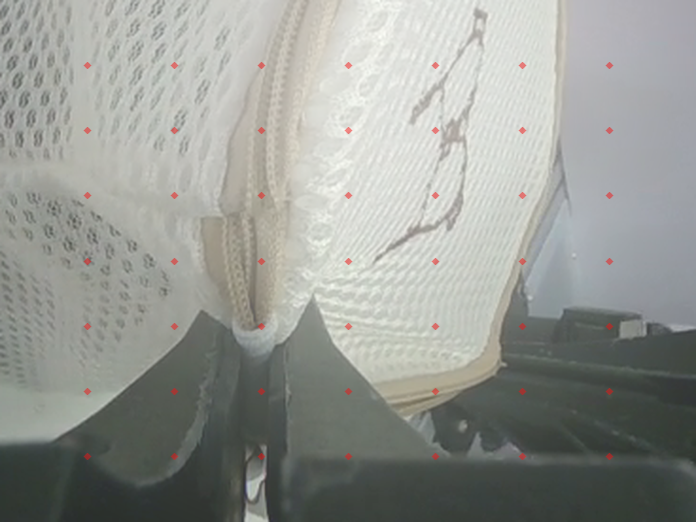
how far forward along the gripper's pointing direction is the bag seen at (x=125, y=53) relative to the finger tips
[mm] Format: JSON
{"result_mm": 13}
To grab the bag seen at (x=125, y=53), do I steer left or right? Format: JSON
{"result": "left"}
